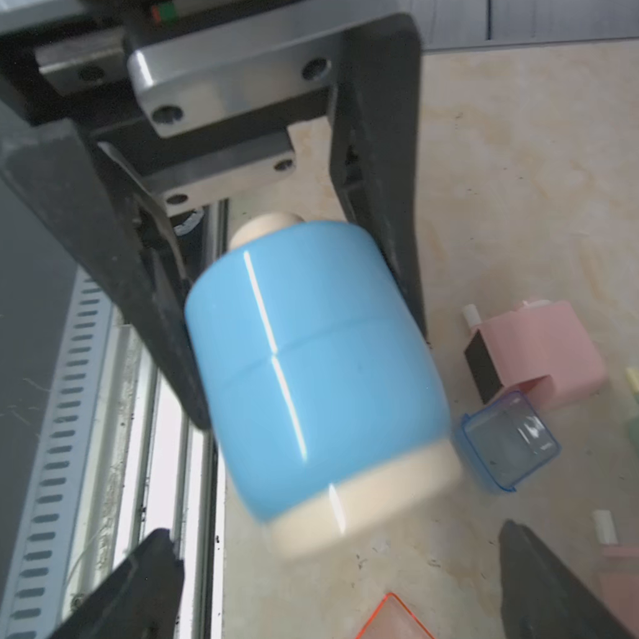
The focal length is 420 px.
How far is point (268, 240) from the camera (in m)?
0.104
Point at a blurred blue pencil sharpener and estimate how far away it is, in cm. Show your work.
Location: (309, 367)
Edge pixels: (256, 220), (372, 526)
Size in pixels = √((372 - 256)² + (526 - 220)²) = 327 px
Real size ≈ 7.6 cm
Distance from the camera = focal length · real size / size in pixels = 420 · 7.6 / 327 = 9.8 cm
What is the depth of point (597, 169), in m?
0.433
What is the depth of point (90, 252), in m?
0.099
